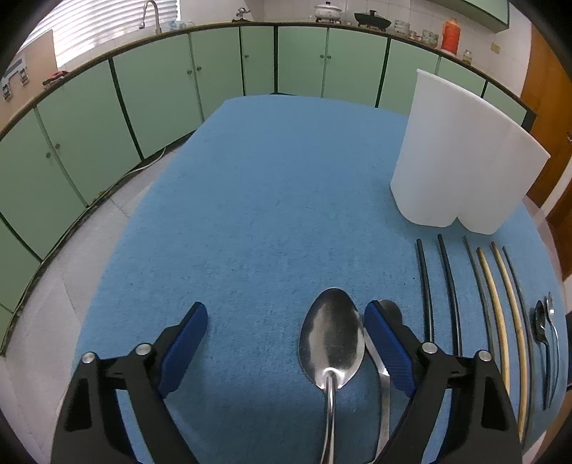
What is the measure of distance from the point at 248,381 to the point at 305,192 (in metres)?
0.151

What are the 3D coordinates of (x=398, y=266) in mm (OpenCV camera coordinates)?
(82, 17, 145)

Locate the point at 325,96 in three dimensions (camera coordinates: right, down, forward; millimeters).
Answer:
(326, -1209, 1495)

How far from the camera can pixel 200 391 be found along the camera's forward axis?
0.096 meters

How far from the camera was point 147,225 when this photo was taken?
0.537 ft

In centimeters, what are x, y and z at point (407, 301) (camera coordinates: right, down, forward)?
(8.3, 4.0, 12.9)

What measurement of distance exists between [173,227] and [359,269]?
14.7cm

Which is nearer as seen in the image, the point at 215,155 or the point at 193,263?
the point at 193,263

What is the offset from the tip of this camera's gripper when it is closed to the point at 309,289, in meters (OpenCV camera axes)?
(0.015, -0.006, 0.005)

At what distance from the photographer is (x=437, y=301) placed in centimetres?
12.8

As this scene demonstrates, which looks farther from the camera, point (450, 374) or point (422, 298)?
point (422, 298)

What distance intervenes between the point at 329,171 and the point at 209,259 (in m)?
0.139

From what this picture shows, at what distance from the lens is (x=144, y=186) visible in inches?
37.87

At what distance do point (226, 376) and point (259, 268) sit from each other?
0.072m

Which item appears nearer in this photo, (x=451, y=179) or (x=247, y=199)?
(x=451, y=179)

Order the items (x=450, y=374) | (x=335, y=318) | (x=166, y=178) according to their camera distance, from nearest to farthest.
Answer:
(x=450, y=374) → (x=335, y=318) → (x=166, y=178)

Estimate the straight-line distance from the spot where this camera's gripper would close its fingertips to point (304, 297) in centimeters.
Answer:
1.2

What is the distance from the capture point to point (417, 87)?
0.112 meters

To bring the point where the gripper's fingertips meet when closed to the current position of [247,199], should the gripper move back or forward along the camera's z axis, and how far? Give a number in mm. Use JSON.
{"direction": "forward", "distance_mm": 49}

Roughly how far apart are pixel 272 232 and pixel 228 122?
8.33 inches

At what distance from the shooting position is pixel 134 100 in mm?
751

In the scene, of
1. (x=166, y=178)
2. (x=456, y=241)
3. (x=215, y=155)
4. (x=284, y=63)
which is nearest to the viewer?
(x=456, y=241)

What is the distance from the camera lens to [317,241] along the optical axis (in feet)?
0.513

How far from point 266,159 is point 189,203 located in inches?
3.56

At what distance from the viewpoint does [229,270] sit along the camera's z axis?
0.142m

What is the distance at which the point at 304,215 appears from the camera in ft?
0.560

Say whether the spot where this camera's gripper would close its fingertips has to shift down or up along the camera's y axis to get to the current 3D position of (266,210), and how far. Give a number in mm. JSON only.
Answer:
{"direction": "up", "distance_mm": 61}
